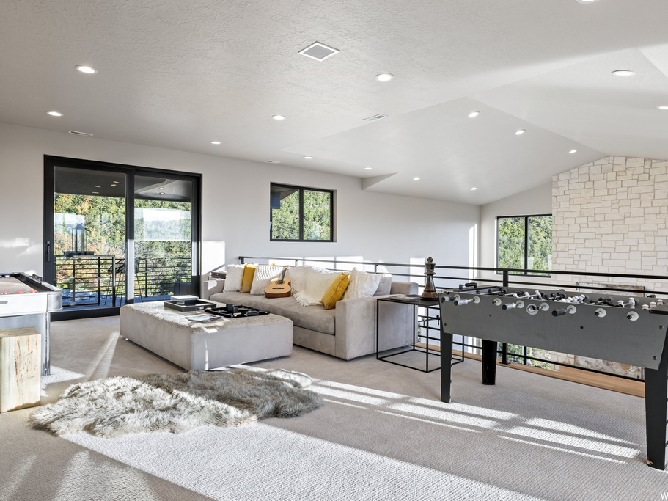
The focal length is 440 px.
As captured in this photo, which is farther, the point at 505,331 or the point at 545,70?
the point at 545,70

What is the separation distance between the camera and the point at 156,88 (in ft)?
13.1

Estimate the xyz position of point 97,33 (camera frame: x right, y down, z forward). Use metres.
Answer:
(-1.59, -1.46, 2.92)

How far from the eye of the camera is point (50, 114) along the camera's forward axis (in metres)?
4.73

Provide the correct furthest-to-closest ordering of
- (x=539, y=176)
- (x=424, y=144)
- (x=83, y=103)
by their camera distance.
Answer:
(x=539, y=176)
(x=424, y=144)
(x=83, y=103)

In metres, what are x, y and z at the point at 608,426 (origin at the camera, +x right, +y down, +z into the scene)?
(1.57, 1.01, 2.56)

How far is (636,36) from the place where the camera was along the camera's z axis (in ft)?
9.39

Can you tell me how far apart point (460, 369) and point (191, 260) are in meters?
4.55

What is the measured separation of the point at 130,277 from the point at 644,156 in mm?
8351

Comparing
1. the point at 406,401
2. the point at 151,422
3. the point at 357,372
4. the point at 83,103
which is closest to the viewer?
the point at 151,422

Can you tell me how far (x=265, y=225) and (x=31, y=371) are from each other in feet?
16.5

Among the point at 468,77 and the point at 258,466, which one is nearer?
the point at 258,466

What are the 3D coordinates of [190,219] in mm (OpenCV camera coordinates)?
(-2233, -478, 6764)

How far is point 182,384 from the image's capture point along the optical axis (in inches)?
120

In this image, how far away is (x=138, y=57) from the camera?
131 inches

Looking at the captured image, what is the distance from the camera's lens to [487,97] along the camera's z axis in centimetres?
516

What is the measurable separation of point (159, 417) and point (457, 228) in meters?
9.62

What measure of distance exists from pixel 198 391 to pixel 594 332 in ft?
7.83

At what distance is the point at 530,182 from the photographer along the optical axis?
976 centimetres

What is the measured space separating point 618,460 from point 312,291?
3.03 metres

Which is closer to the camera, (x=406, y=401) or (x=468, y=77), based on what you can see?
(x=406, y=401)

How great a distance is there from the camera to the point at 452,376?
138 inches

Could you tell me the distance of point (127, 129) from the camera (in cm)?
535
